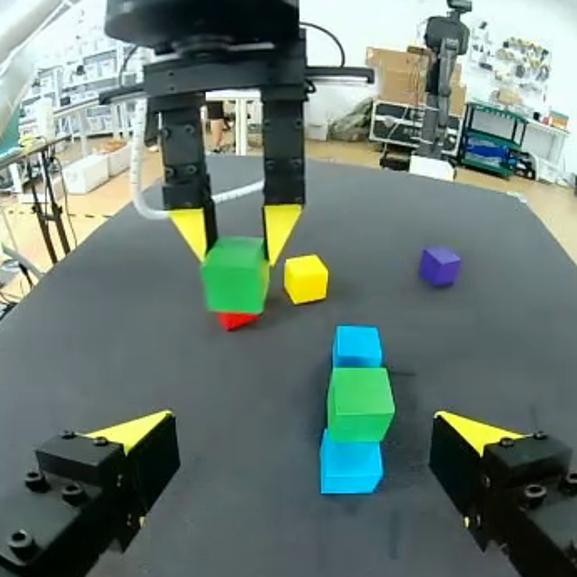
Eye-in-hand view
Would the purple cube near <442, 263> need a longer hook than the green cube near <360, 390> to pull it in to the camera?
yes
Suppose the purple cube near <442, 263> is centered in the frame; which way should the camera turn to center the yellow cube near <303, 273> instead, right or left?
left
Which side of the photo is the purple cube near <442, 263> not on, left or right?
left
